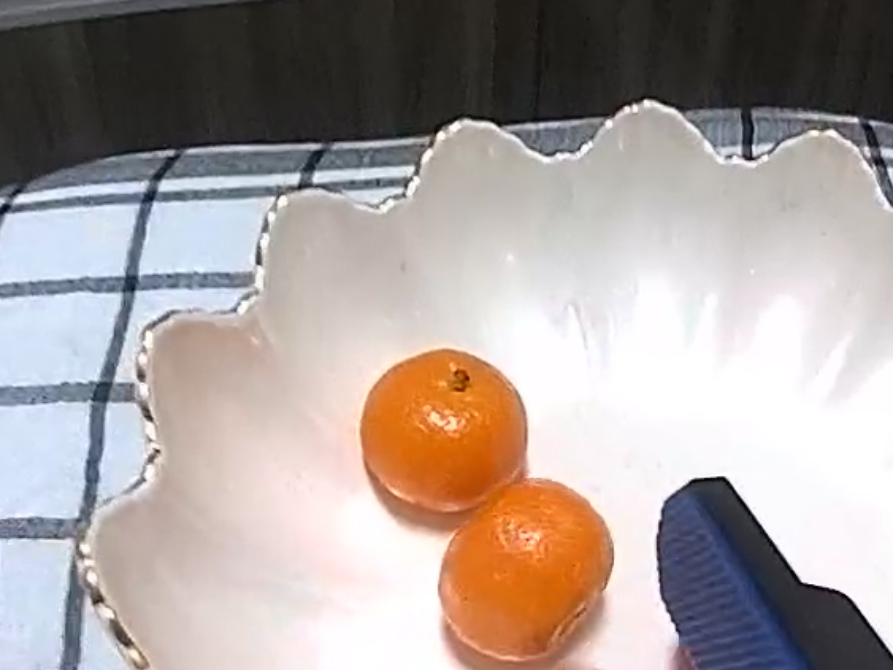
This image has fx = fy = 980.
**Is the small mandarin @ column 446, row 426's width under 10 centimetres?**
yes

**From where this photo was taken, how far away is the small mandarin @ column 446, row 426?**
24.8 centimetres

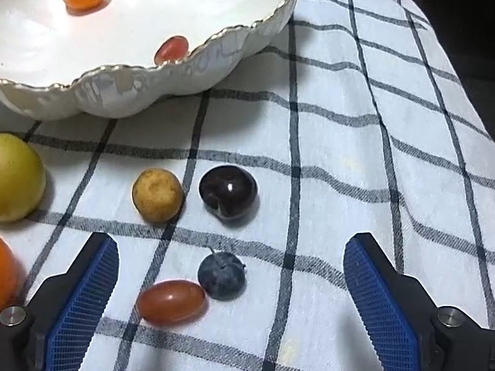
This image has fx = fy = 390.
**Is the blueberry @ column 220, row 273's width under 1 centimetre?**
no

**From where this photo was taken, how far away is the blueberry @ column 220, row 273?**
16.0 centimetres

